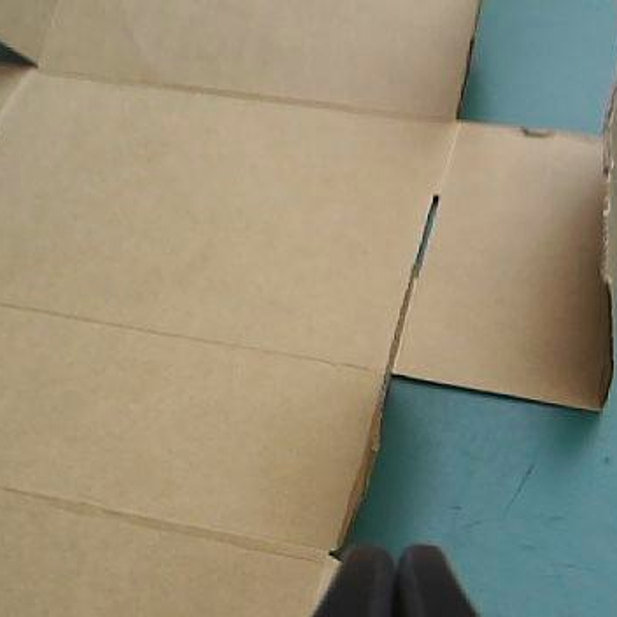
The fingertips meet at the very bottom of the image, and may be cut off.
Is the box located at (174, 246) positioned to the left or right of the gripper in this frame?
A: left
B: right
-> A
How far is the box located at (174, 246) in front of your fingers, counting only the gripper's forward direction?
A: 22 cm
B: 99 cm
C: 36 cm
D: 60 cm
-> C
